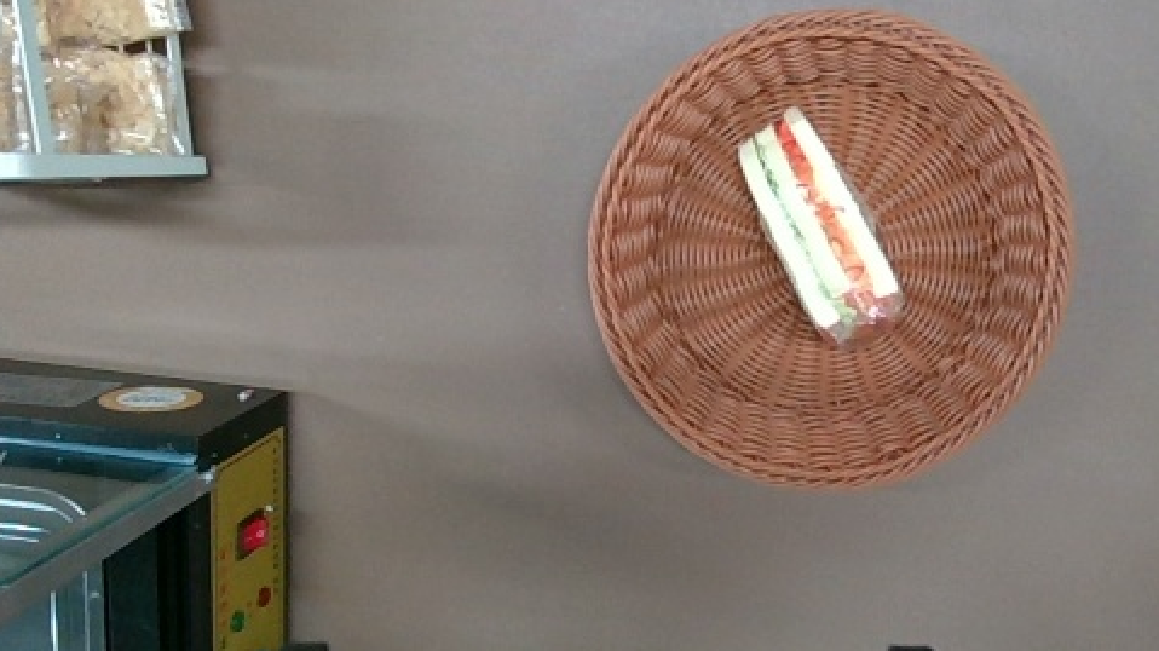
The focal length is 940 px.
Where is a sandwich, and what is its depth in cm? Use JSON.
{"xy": [821, 226], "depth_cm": 52.7}
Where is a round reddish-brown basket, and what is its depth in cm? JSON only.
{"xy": [681, 323], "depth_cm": 62.9}
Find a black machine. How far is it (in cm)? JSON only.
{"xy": [76, 565], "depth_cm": 44.8}
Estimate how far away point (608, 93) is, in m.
0.61
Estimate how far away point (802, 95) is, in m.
0.59
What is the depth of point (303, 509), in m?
0.69
